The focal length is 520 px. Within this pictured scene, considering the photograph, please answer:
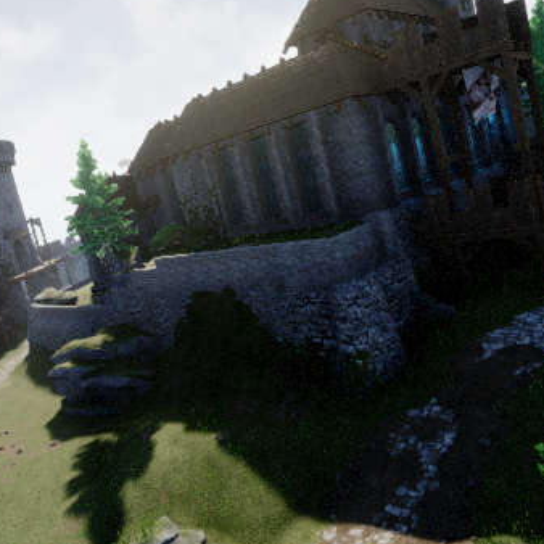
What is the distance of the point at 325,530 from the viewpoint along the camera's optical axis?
1653 cm

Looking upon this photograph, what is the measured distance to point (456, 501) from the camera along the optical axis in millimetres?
15149

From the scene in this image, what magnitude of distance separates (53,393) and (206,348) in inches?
601

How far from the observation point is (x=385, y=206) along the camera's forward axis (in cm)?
2618

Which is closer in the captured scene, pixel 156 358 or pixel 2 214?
pixel 156 358

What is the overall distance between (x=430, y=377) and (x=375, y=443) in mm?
3372

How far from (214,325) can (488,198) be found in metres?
15.2

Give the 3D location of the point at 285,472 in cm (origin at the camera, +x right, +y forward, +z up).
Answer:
(52, 1919, -701)

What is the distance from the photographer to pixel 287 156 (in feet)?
90.5

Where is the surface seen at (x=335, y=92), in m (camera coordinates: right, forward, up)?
(3.13, 24.31, 8.85)

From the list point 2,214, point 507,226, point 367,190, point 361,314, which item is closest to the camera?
point 361,314

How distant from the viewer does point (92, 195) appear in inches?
1338

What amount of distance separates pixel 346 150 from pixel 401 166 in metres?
4.27

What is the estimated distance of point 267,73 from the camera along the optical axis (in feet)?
93.9

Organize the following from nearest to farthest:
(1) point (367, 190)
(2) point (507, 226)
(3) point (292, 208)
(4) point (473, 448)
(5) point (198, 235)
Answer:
(4) point (473, 448) → (2) point (507, 226) → (1) point (367, 190) → (3) point (292, 208) → (5) point (198, 235)

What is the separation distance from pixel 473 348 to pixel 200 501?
11672mm

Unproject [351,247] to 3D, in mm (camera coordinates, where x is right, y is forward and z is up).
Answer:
(3500, 22367, 1193)

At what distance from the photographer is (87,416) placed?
103 feet

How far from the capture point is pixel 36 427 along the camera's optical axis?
31824 millimetres

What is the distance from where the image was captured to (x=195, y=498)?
19865mm

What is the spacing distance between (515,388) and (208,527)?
11.2 meters

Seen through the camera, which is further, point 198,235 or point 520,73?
point 198,235
